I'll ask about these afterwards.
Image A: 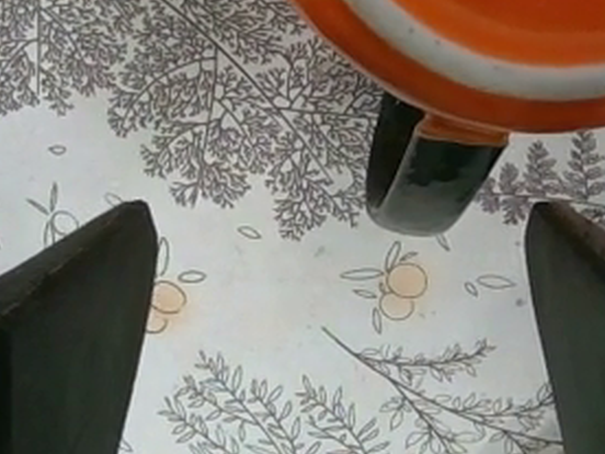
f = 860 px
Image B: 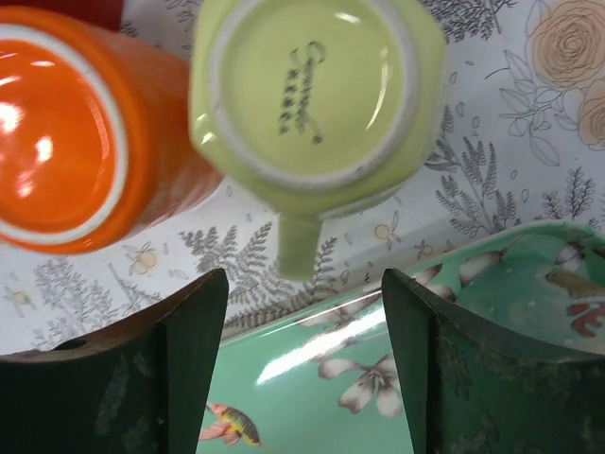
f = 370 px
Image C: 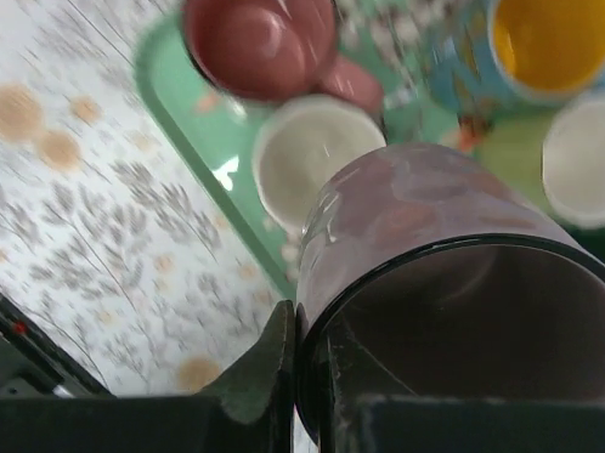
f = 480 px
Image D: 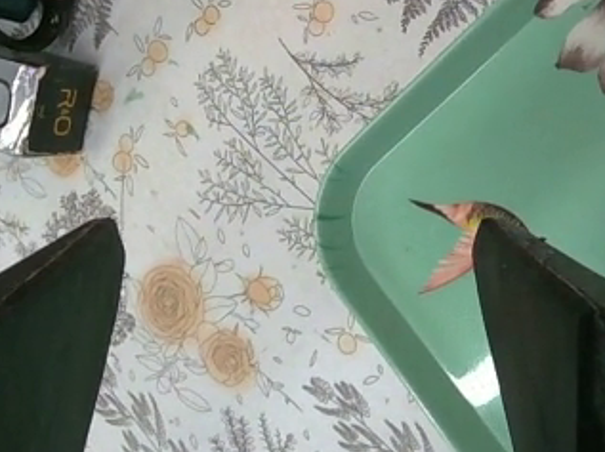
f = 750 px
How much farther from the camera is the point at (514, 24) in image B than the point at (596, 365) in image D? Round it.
0.08 m.
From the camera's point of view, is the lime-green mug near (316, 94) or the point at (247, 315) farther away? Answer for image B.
The point at (247, 315).
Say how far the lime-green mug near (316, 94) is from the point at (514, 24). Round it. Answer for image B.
~0.15 m.
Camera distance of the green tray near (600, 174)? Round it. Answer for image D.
~0.28 m.
